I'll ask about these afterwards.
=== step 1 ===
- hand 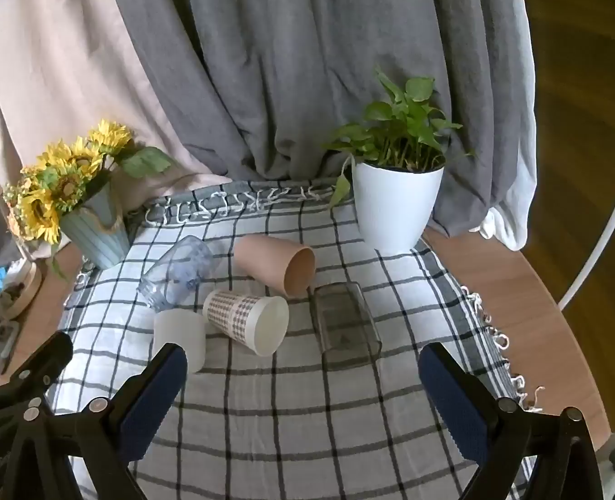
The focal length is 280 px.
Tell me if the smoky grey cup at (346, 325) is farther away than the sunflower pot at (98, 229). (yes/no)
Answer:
No
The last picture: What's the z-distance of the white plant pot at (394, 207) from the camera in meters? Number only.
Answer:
0.373
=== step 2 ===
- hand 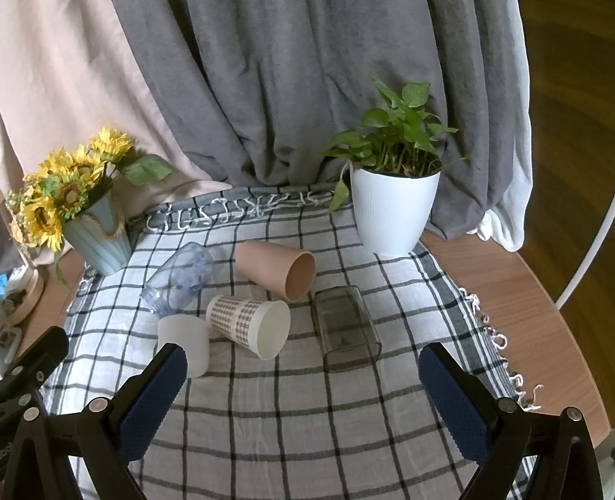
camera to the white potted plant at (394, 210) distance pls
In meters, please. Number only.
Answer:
0.378
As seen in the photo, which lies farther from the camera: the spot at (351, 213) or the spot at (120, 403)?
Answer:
spot at (351, 213)
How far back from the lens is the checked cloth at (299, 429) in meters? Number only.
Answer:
0.256
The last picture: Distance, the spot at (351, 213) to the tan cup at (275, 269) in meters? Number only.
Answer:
0.244
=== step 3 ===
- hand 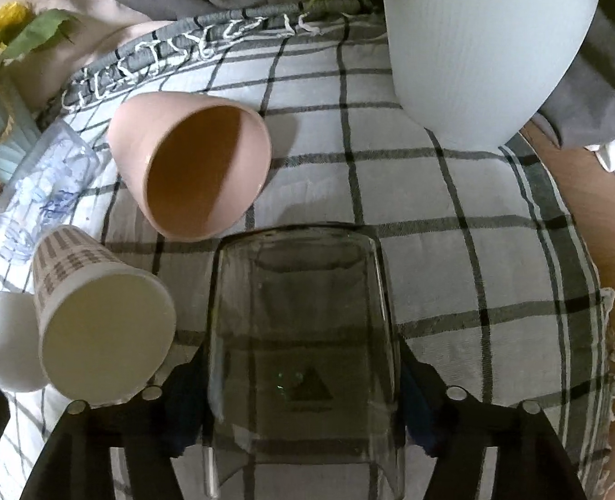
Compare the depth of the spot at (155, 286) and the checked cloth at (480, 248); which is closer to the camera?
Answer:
spot at (155, 286)
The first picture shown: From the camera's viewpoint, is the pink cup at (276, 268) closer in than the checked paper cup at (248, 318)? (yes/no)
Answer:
No
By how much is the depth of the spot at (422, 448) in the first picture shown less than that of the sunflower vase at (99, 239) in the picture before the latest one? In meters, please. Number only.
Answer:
0.195
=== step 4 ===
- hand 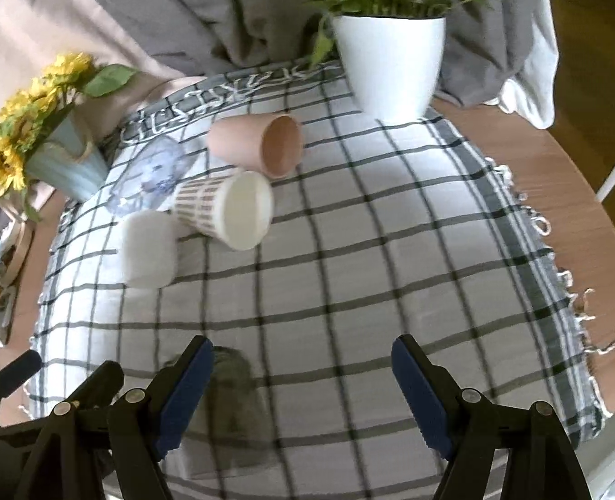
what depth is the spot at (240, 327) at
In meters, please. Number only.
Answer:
0.233
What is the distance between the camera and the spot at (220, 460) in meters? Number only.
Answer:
0.174
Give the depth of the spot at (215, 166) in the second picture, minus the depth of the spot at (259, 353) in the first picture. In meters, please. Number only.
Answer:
0.274
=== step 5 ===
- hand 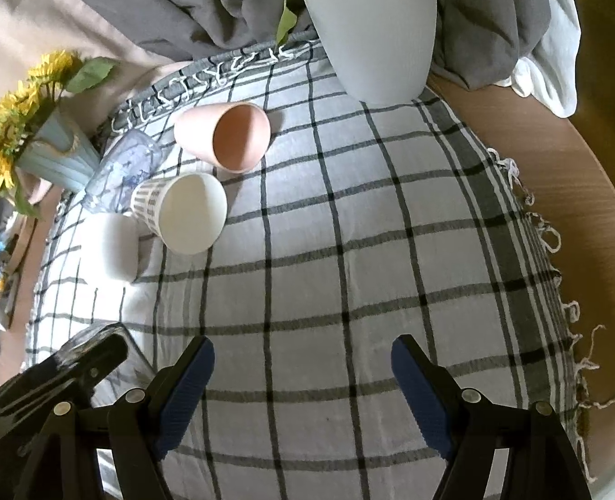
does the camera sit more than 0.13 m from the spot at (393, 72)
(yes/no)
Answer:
Yes
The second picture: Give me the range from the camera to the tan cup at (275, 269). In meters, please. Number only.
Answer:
0.362
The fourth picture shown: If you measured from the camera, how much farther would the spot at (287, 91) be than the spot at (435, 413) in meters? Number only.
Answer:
0.349
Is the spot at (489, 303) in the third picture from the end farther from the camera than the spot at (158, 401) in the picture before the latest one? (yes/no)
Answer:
Yes
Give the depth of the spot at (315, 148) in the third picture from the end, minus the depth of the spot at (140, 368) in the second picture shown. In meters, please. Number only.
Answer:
-0.145
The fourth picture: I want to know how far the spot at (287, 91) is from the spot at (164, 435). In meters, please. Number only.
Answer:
0.478
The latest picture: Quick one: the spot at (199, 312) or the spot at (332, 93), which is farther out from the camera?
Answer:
spot at (332, 93)
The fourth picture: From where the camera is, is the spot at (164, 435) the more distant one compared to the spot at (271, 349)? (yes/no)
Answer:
No
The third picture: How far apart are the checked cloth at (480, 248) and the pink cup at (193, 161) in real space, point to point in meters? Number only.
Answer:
0.171
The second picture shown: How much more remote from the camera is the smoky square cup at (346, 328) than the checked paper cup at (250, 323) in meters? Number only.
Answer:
0.056
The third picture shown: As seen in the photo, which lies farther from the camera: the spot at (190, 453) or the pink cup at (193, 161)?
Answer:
pink cup at (193, 161)
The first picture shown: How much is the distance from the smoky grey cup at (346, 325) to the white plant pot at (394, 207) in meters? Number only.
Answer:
0.172
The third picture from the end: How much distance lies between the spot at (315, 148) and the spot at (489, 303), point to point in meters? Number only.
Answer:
0.135
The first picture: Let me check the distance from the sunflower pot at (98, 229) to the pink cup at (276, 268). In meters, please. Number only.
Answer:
0.347
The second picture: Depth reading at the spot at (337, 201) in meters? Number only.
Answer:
0.386
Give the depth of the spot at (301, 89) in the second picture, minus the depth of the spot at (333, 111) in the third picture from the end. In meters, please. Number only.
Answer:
0.203
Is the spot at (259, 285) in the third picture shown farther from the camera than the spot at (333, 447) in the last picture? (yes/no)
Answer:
No
